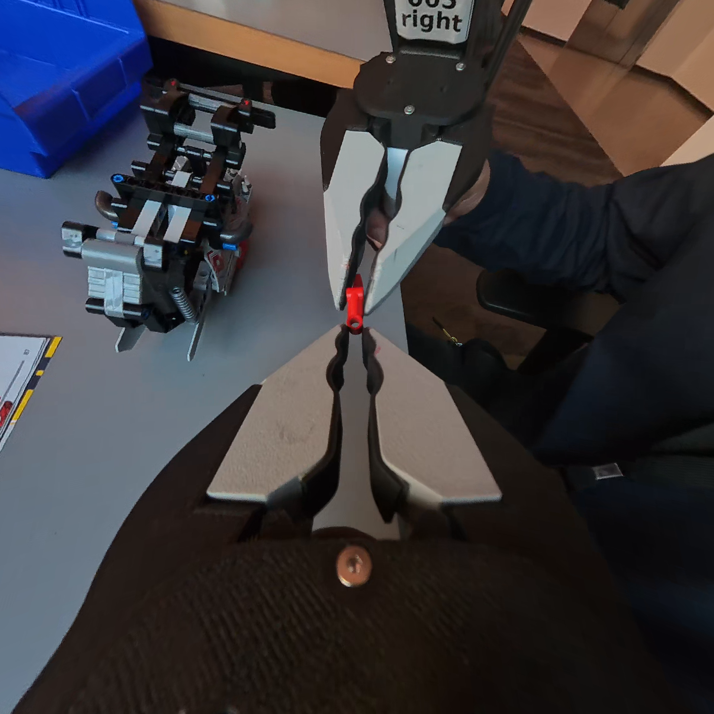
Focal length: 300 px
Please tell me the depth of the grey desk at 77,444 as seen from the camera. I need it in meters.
Somewhere near 0.168m.
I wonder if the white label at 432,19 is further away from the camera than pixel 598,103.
no
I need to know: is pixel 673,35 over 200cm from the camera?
yes
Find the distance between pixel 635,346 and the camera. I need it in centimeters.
22.7cm from the camera.
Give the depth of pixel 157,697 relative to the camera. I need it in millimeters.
That's 38mm.
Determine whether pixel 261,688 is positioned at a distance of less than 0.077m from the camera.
yes
